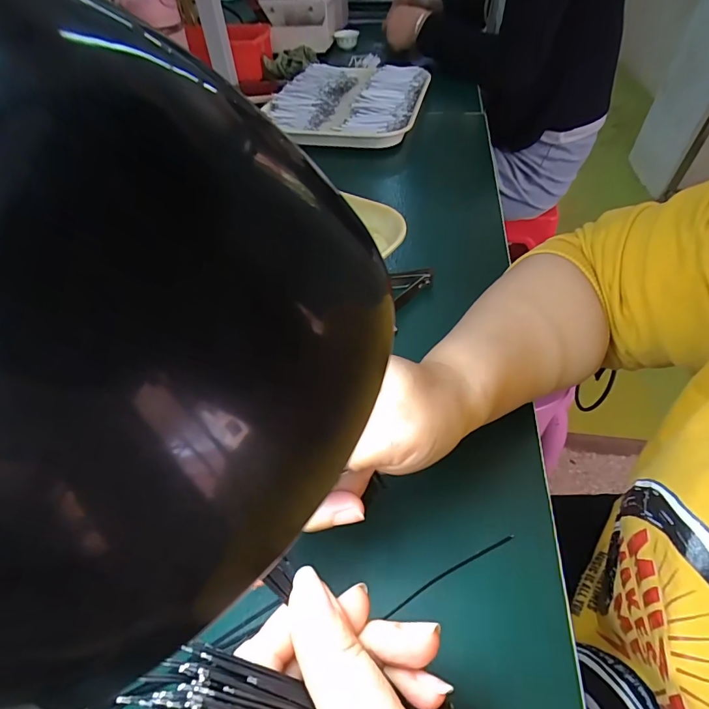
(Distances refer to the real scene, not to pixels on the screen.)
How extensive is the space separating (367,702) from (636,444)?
124.6 cm

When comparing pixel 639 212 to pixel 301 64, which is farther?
pixel 301 64

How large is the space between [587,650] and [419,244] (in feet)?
2.317

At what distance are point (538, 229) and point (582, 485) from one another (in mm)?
654

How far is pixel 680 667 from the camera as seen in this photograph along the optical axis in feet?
0.517

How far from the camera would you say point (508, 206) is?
95.7 cm

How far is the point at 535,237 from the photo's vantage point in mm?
1057

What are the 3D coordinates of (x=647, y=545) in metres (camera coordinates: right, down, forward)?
(0.134, 0.087, 0.189)

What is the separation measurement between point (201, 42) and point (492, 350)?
812 mm

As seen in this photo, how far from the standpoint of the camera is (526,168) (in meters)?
0.907

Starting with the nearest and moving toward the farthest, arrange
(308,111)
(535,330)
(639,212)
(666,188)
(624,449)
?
(535,330), (639,212), (308,111), (624,449), (666,188)

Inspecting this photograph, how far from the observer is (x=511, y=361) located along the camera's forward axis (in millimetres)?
217

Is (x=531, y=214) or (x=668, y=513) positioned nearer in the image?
(x=668, y=513)

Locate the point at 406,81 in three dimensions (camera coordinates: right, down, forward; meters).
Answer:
(0.080, -0.424, 0.644)

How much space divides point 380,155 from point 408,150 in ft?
0.180

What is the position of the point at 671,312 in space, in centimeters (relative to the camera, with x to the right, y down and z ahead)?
(17.4, -2.3, 22.7)

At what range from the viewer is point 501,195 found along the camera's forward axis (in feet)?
3.031

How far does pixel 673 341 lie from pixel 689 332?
1.1 centimetres

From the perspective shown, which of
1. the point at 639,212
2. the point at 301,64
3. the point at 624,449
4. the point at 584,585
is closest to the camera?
the point at 639,212

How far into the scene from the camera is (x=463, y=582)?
0.707ft

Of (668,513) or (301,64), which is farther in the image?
(301,64)

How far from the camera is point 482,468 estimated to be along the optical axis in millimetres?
249

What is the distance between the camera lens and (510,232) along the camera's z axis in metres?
1.031
